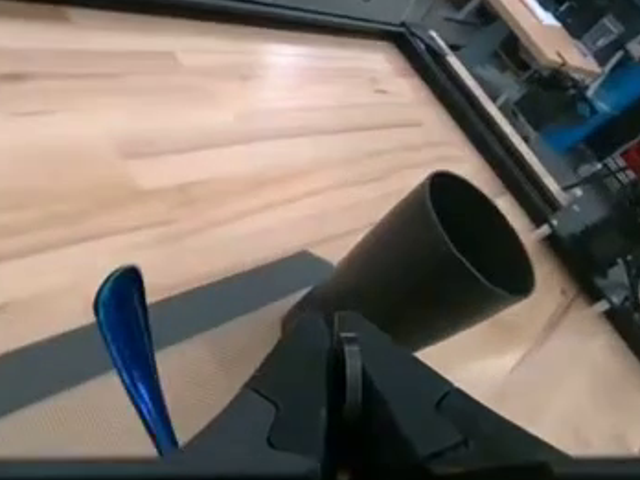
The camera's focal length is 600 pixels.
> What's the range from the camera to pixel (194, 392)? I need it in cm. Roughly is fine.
30 cm
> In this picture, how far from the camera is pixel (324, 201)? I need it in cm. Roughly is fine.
47 cm
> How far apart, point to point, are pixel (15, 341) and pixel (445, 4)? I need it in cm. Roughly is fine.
383 cm
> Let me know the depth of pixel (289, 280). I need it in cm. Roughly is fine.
39 cm
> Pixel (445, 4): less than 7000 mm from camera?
yes
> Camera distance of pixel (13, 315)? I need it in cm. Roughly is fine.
26 cm
